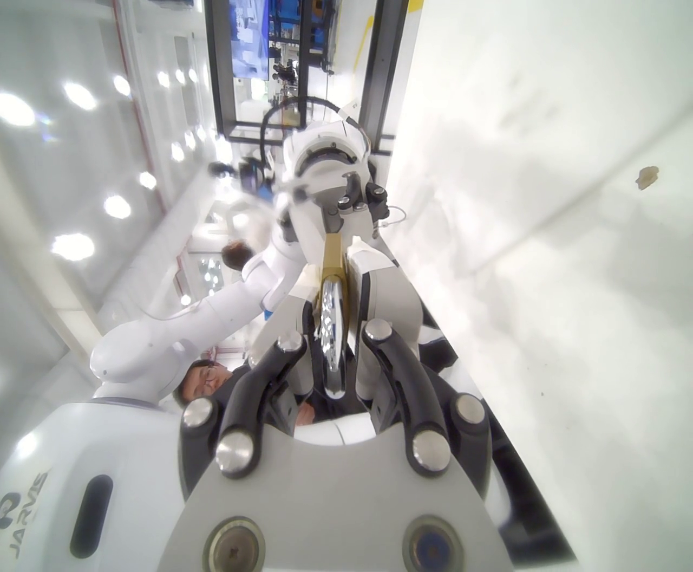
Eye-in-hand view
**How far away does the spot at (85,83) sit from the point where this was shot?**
2872 millimetres

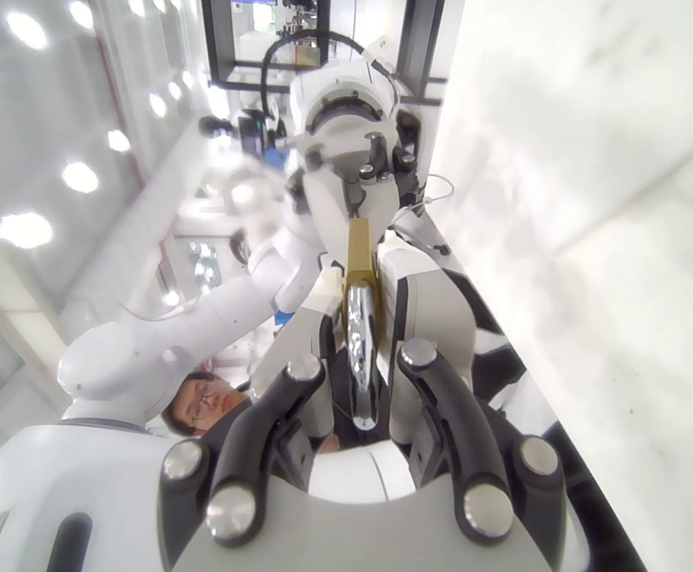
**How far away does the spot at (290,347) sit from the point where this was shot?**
97 millimetres

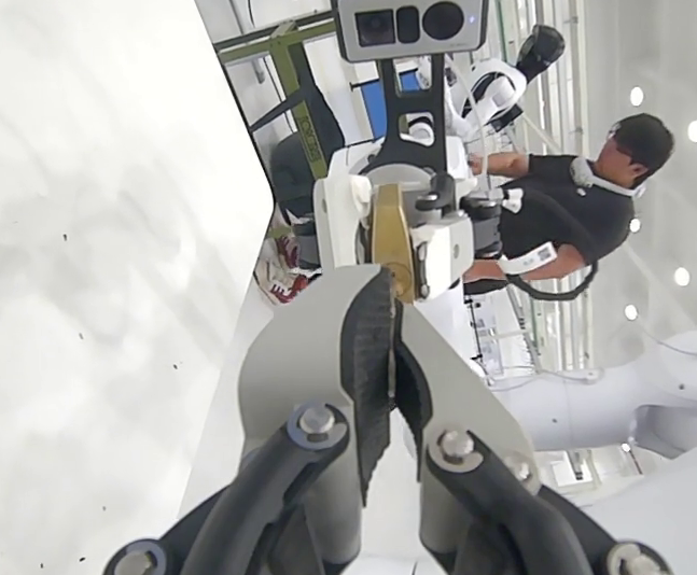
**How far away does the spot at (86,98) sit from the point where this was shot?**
369 millimetres

